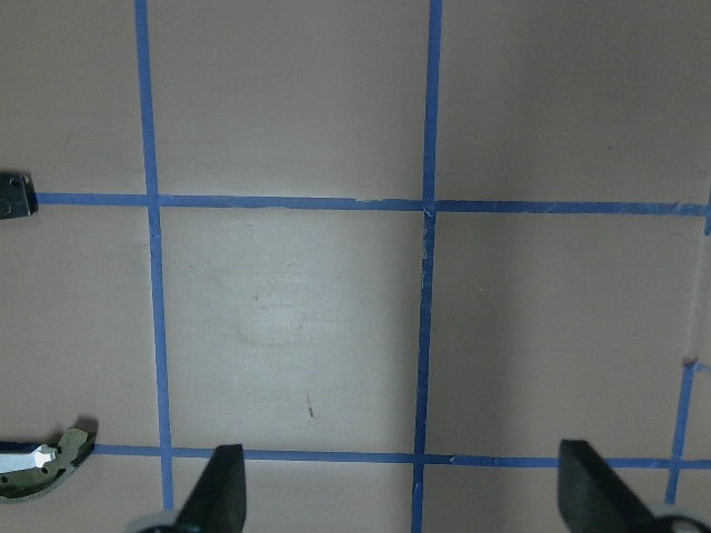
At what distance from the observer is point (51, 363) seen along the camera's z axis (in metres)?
0.477

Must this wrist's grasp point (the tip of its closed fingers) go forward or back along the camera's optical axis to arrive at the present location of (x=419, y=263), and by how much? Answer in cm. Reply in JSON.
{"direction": "forward", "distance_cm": 29.2}

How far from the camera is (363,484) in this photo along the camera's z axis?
49.3cm

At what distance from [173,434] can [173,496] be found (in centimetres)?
6.6

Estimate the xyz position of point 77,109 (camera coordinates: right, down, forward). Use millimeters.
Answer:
(-240, -132, 434)

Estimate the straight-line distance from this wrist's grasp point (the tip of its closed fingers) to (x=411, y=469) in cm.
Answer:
35.8

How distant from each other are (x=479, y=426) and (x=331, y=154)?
0.283 meters

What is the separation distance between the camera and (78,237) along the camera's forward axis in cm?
45.4

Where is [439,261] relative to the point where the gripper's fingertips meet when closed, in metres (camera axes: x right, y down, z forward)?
(0.058, -0.062, 0.292)

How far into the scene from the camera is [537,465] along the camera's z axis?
1.593ft

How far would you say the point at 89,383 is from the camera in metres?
0.480

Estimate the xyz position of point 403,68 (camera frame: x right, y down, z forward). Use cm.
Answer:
(3.6, -16.2, 42.2)

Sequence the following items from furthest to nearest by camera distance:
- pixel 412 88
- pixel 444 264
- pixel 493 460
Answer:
pixel 493 460
pixel 444 264
pixel 412 88

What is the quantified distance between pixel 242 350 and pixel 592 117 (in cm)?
36.5

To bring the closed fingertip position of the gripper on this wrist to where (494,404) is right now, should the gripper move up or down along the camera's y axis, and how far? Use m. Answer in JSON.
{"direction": "down", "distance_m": 0.070}

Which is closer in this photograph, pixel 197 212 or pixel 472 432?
pixel 197 212

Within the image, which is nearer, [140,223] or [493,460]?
[140,223]

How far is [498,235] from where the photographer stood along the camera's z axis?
44.7 cm

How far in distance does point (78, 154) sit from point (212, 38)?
6.03 inches

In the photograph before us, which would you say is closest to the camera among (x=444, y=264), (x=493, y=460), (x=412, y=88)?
(x=412, y=88)

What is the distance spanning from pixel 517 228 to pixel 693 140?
0.530ft

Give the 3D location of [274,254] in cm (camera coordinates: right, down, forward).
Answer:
(-7.5, -0.9, 45.4)

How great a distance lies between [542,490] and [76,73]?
22.09 inches

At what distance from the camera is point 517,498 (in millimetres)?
493

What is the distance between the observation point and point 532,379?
47.0 cm

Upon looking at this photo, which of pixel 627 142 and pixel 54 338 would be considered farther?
pixel 54 338

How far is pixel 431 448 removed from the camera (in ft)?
1.591
